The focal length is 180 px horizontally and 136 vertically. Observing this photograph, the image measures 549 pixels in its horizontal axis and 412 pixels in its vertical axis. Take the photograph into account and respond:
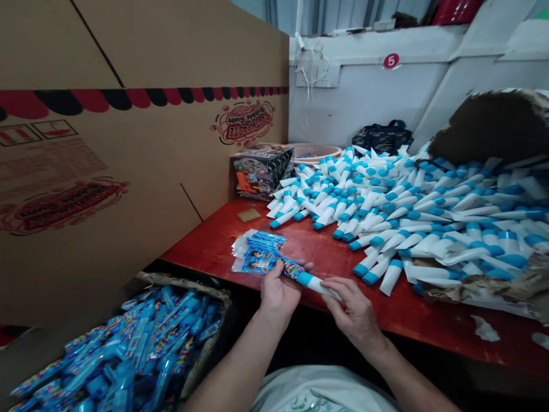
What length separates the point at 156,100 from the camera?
365 millimetres

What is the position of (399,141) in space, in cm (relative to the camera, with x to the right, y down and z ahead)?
(51.7, -35.1, 69.4)

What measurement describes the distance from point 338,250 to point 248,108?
2.139 ft

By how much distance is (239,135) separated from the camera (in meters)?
0.618

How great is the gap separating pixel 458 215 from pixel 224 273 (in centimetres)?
63.5

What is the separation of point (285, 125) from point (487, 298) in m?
1.026

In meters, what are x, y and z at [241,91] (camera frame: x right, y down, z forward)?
(-0.094, -0.448, 0.554)

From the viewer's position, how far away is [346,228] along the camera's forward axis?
19.61 inches

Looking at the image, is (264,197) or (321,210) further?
(264,197)

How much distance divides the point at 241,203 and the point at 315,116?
625 millimetres

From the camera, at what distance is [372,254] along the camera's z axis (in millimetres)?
428

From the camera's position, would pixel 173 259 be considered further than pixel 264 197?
No

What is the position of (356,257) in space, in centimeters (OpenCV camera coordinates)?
(21.5, 17.7, 44.5)

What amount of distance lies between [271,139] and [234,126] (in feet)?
0.879

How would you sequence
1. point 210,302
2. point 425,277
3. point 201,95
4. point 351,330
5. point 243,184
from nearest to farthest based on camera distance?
point 351,330 → point 425,277 → point 201,95 → point 210,302 → point 243,184

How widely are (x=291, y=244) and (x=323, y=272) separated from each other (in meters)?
0.127

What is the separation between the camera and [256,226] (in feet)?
1.851

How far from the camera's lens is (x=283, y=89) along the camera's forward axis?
77.5cm

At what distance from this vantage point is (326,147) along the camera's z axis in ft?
2.856

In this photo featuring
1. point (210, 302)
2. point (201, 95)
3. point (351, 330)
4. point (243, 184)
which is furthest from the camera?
point (243, 184)

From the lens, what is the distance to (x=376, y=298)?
0.354 meters

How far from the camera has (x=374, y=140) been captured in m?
0.703

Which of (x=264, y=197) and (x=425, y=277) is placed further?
(x=264, y=197)
